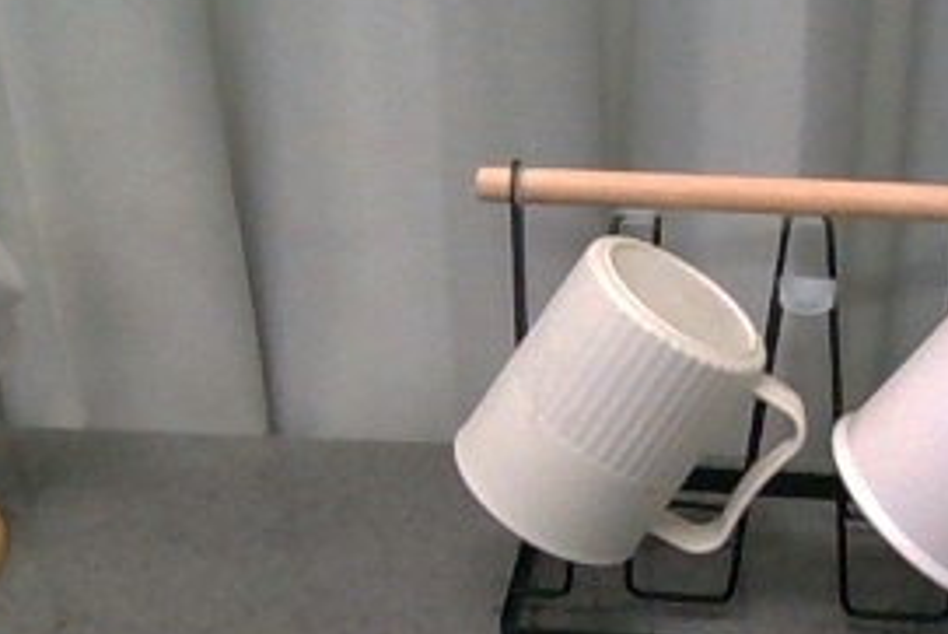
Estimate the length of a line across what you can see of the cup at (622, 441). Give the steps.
Physical size ≈ 11.4 cm
Opposite edges: (542, 549), (729, 300)
Size in the image = √((729 - 542)² + (549 - 300)²) = 311 px
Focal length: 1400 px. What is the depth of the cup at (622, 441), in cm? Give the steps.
Depth = focal length · physical size / size in the image = 1400 · 11.4 / 311 = 51.3 cm
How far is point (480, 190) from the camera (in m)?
0.528
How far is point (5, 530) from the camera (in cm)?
62.4
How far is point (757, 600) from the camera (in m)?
0.585
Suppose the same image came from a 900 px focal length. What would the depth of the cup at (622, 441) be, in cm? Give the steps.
Depth = focal length · physical size / size in the image = 900 · 11.4 / 311 = 33.0 cm
